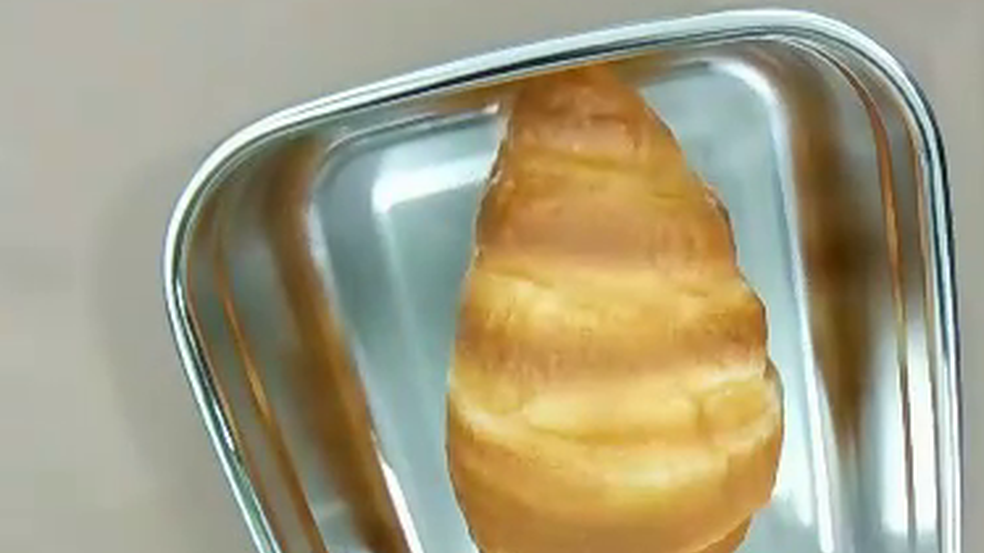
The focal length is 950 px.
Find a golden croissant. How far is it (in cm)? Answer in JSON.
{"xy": [611, 406], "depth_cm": 16.8}
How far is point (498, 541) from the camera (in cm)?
18.0
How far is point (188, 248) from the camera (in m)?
0.139
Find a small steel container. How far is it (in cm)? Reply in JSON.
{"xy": [203, 235], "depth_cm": 14.5}
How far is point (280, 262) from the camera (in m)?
0.183
